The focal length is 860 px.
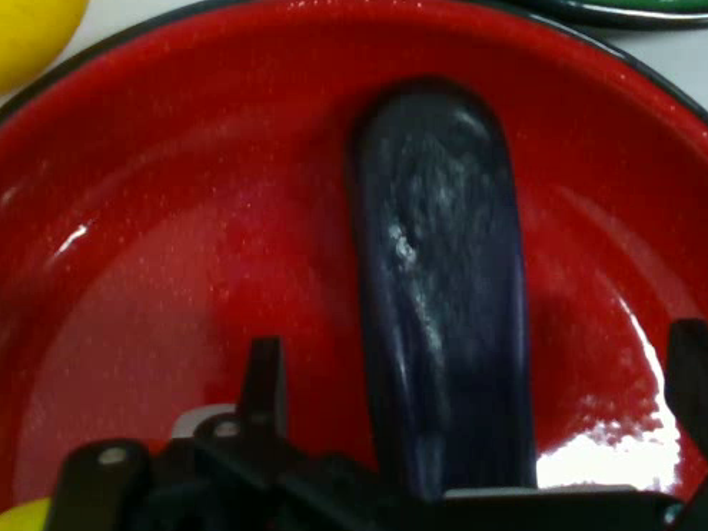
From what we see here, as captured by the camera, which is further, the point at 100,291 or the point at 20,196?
the point at 100,291

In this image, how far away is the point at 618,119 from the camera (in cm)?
20.2

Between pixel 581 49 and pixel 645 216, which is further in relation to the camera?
pixel 645 216

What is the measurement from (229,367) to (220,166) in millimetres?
52

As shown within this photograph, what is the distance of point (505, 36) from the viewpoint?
7.59 inches

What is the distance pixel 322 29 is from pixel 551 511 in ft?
0.395

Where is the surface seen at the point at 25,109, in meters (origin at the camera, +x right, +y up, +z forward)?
(-0.070, 0.033, 0.184)

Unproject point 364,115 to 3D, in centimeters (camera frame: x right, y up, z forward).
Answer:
(0.2, 3.5, 20.1)

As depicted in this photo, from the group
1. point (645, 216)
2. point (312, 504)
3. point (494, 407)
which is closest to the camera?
point (312, 504)

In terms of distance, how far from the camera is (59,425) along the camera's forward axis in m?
0.219

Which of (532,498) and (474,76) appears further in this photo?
(474,76)

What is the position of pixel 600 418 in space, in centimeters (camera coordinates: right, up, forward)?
(6.5, -4.0, 23.1)

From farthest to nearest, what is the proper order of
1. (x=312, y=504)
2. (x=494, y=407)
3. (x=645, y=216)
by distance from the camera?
(x=645, y=216) → (x=494, y=407) → (x=312, y=504)

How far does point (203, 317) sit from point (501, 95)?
0.093 meters

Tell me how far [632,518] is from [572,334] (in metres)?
0.121

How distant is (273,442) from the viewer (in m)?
0.132

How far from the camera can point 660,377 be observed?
0.759ft

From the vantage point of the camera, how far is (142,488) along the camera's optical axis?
0.125 m

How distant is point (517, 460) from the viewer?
0.622ft

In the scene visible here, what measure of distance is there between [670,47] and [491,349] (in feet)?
0.352

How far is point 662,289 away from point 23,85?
0.545 feet

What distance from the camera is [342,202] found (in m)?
0.223

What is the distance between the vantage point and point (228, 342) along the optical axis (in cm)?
22.3
